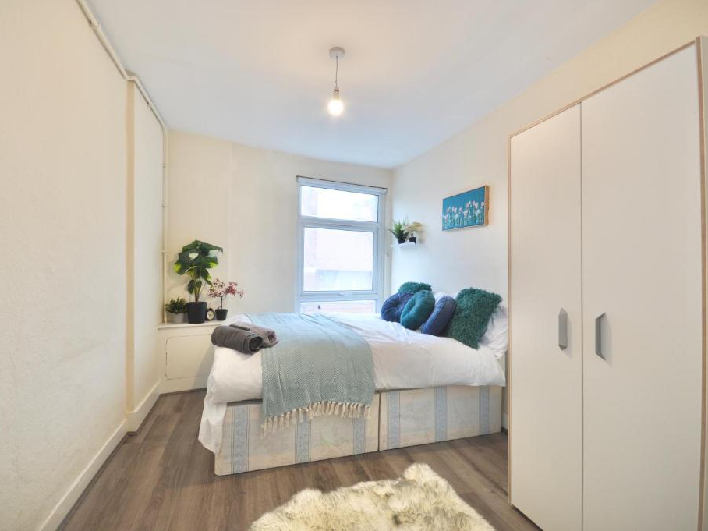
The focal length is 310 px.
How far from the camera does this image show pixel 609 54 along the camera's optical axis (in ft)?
6.31

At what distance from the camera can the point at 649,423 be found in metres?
1.15

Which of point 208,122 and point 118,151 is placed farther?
point 208,122

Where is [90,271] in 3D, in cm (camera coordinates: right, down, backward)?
(-148, 4, -168)

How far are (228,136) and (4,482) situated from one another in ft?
10.4

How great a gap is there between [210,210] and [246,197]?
0.42 metres

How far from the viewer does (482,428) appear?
2.44 m

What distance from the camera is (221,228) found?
11.5 ft

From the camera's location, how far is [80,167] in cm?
157

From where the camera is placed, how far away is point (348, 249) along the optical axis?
14.2 feet

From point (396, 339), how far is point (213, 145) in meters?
2.88

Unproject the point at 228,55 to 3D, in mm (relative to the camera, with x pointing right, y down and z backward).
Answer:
(-836, -1380, -2033)

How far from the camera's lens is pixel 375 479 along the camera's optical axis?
184 centimetres

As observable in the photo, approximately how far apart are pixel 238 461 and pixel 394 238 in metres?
3.18

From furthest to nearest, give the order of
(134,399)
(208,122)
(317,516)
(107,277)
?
(208,122)
(134,399)
(107,277)
(317,516)

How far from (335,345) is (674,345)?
1560mm

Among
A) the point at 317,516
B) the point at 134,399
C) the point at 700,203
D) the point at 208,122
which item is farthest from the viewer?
the point at 208,122

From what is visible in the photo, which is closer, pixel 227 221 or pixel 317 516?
pixel 317 516

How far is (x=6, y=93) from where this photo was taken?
107 cm

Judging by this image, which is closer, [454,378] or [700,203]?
[700,203]

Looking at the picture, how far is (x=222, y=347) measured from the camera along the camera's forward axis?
2.07 metres

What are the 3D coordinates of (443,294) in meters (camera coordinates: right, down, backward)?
(0.89, 0.29, -3.22)

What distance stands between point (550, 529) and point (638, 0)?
102 inches
